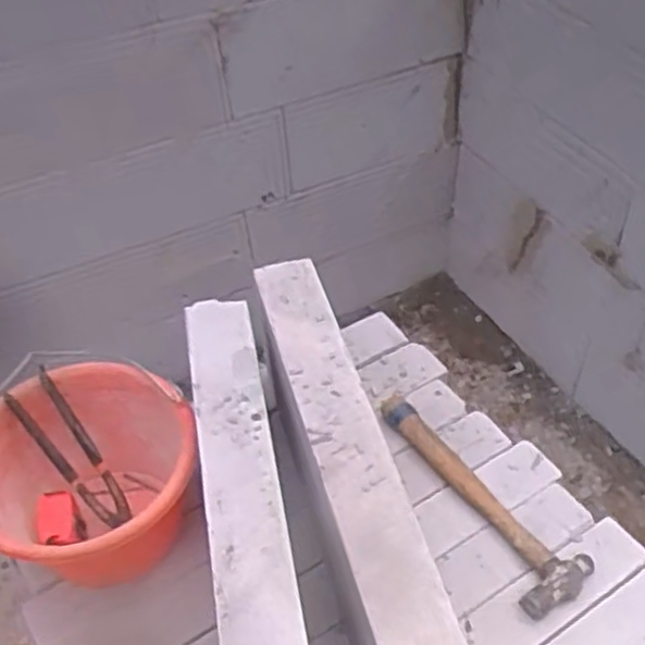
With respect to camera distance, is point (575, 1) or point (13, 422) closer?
point (13, 422)

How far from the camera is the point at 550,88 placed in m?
1.435

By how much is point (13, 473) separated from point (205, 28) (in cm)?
83.6

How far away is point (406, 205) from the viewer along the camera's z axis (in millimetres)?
1780

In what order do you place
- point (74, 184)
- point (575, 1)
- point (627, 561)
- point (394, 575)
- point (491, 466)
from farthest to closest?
point (74, 184)
point (575, 1)
point (491, 466)
point (627, 561)
point (394, 575)

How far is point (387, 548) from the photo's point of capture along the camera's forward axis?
0.700 metres

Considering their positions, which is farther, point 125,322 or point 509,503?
point 125,322

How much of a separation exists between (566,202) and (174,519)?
949 millimetres

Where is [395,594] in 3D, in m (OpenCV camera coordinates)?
(0.064, 0.238, 0.673)

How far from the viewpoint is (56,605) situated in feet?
2.928

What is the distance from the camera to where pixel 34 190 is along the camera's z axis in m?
1.429

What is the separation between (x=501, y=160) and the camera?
1608 millimetres

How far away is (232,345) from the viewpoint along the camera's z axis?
87.1 centimetres

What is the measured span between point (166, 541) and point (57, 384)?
0.714 feet

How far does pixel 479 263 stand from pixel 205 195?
644 millimetres

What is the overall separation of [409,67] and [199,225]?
1.642 feet

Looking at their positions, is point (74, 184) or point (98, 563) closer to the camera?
point (98, 563)

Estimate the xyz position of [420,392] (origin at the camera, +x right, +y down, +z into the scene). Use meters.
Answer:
(0.133, 0.094, 1.058)

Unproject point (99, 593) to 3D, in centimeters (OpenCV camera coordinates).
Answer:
(-25.1, 30.8, 90.3)

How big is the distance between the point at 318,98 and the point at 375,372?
65.9 cm

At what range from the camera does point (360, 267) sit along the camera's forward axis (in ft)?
6.077

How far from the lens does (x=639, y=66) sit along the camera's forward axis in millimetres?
1251

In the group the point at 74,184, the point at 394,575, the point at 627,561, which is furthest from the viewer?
the point at 74,184
